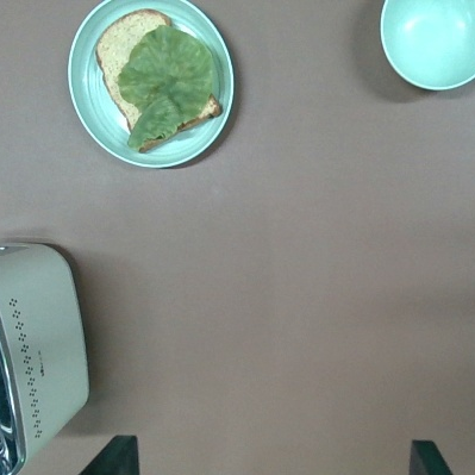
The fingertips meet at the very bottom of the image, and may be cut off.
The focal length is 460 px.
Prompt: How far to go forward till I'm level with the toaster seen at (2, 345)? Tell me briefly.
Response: About 311mm along the axis.

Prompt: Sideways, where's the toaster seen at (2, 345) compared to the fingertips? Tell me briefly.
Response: About 304mm to the left, I think.

